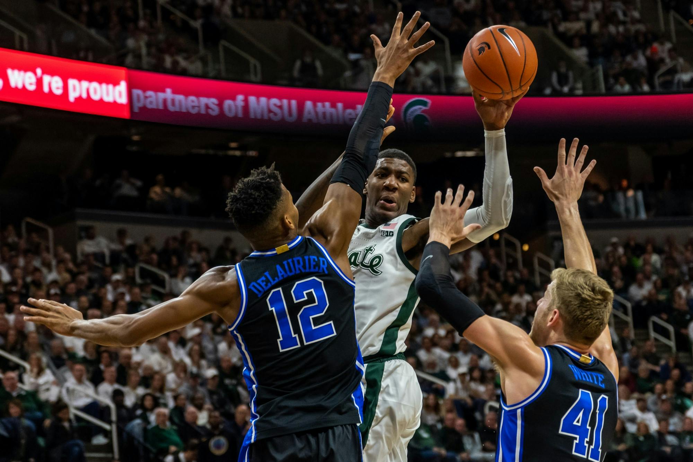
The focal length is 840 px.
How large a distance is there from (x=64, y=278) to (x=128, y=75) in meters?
4.77

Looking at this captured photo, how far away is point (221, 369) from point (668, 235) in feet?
43.9

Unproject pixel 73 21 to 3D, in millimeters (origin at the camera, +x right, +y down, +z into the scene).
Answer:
(-5261, -4035, 16125)

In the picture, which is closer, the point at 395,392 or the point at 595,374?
the point at 595,374

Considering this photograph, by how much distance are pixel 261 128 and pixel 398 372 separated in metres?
13.3

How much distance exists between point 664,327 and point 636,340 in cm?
68

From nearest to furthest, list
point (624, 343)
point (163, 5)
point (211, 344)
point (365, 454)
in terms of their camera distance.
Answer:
point (365, 454) → point (211, 344) → point (624, 343) → point (163, 5)

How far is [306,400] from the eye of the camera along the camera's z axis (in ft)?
12.3

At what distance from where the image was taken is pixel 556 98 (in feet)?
62.5

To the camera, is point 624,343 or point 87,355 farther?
point 624,343

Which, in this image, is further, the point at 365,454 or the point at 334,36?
the point at 334,36

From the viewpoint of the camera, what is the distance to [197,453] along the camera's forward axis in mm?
10211

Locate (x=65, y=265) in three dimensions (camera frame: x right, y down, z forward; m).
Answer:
(-4.60, 0.57, 13.71)

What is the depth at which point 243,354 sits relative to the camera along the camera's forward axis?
13.1ft

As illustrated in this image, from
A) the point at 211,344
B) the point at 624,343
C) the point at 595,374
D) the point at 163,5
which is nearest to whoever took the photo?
the point at 595,374

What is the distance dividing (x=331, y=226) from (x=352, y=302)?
37cm

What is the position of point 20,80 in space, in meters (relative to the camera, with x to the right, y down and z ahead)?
(-5.82, -2.69, 14.95)

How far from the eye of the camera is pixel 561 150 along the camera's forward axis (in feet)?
14.9

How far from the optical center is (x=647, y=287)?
702 inches

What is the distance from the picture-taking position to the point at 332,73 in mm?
18359

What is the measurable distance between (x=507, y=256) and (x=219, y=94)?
8.25 m

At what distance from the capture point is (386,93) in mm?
4348

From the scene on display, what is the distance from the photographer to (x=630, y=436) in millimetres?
12125
